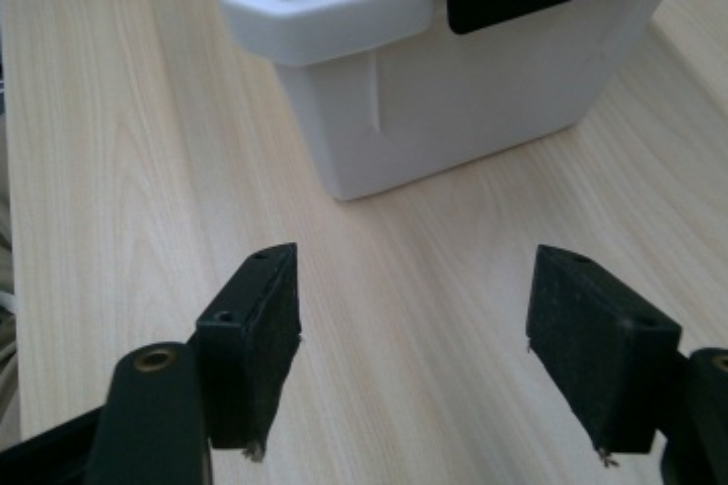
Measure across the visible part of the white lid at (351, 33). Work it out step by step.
Actual size ~ 5.3 cm
Endpoints: (233, 33), (417, 33)
Size in the image = 417 - 233 = 184 px
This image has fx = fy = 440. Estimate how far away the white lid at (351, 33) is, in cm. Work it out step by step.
Distance = focal length * actual size / size in the image = 440 * 5.3 / 184 = 12.7 cm
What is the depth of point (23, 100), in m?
0.283
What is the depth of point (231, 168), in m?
0.255
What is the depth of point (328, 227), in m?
0.239
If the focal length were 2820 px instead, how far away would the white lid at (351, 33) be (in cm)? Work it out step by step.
Distance = focal length * actual size / size in the image = 2820 * 5.3 / 184 = 81.2 cm
